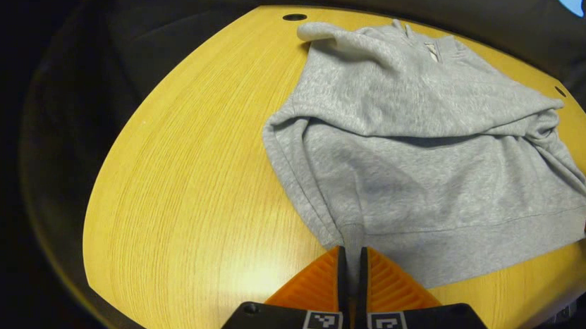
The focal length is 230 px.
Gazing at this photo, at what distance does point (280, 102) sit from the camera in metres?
0.230

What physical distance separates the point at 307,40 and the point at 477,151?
0.842 ft

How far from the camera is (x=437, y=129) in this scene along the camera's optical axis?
0.165 m

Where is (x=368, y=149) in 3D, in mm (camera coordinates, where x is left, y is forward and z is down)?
(-62, 178, -15)

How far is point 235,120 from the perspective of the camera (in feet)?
0.727

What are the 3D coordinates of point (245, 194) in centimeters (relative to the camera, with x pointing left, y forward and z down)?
(3.9, 17.7, 2.6)

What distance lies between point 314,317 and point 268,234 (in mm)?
94

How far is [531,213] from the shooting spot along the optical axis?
11.9cm

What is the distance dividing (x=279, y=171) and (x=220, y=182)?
0.053 m

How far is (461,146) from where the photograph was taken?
17.0 centimetres

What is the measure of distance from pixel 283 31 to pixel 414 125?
12.47 inches

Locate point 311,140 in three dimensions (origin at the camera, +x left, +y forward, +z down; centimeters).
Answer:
(-1.5, 18.7, -2.3)

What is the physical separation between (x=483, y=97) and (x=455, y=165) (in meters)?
0.114

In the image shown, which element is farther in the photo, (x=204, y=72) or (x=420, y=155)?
(x=204, y=72)

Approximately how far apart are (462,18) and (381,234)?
1.929 ft

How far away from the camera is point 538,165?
0.472 feet

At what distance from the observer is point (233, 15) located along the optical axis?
0.432 metres

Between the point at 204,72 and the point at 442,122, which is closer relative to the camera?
the point at 442,122

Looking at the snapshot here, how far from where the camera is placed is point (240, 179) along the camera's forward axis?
185 mm

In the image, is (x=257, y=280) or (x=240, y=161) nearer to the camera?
(x=257, y=280)

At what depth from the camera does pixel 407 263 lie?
12.9 centimetres
